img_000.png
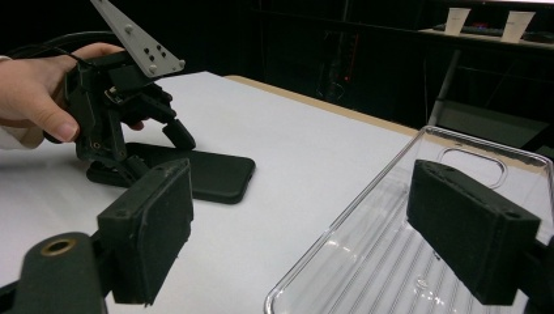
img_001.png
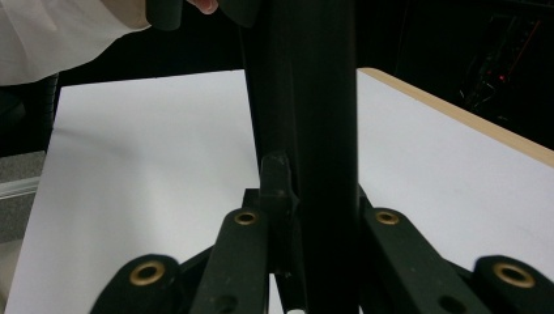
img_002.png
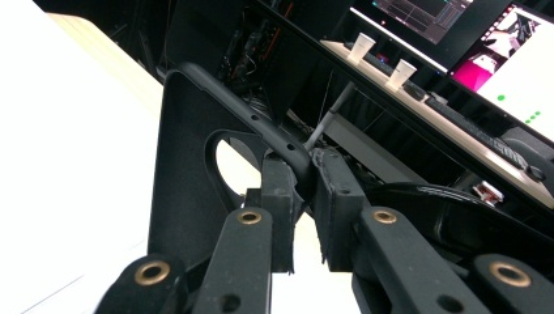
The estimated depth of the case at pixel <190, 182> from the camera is 14.8 centimetres.
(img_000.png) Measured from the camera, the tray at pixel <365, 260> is 22.2 centimetres away.
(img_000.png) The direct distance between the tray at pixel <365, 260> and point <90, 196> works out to 25.4 centimetres.
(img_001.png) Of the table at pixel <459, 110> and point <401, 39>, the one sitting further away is point <401, 39>.
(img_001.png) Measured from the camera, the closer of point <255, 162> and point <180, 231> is point <180, 231>.
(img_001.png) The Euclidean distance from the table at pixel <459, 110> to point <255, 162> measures 39.7 centimetres.
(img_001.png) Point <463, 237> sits 22.9 centimetres from the camera.
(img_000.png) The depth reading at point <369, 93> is 191.1 centimetres.
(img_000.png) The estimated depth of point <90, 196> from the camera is 26.8 centimetres.
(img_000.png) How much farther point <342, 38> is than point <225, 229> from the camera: 173.3 centimetres.
